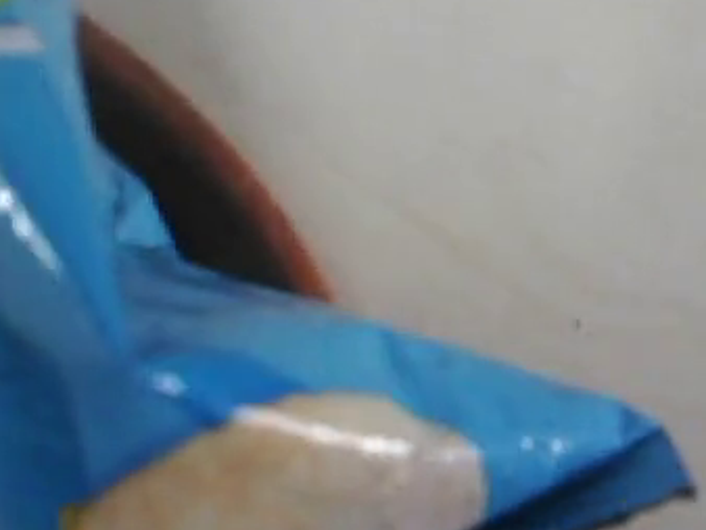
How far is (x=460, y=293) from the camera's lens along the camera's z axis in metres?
0.12

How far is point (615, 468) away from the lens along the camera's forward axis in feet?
0.25

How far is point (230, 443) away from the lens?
0.207 feet

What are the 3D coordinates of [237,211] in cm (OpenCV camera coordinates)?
(-1.2, -0.6, 11.4)

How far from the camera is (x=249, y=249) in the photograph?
113mm

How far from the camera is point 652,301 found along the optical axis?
0.12 meters

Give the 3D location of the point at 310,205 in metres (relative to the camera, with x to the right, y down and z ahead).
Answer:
(-0.005, -0.007, 0.118)

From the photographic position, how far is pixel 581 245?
118 mm

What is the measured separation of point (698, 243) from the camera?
0.12 m

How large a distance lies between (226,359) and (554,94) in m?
0.07

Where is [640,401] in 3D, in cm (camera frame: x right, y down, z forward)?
(3.3, 1.6, 11.7)

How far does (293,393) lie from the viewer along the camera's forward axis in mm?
64

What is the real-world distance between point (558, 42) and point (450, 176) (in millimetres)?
20

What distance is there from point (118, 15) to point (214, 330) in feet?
0.21

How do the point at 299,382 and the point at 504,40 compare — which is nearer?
the point at 299,382

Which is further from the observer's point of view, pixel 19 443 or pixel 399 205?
pixel 399 205

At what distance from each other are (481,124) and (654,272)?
2.7 centimetres

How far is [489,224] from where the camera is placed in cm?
11.8

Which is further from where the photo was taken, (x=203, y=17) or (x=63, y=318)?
(x=203, y=17)
